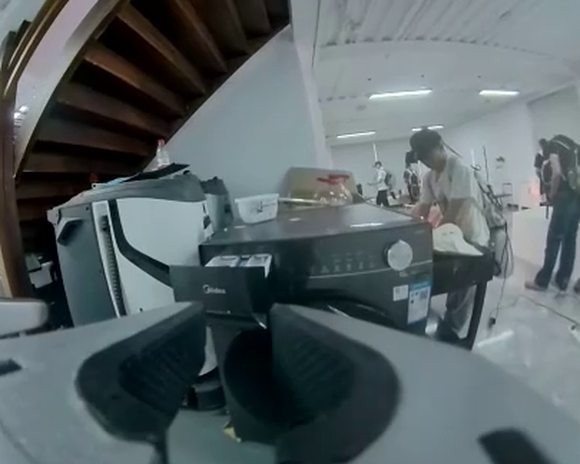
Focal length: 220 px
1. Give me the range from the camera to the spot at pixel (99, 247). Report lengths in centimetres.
58.7
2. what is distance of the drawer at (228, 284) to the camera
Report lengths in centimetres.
37.3
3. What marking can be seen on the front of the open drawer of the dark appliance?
It has a small, light-coloured brand logo that reads "Midea".
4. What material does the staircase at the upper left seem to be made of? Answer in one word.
Wood
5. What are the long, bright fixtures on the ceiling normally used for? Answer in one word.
Lighting
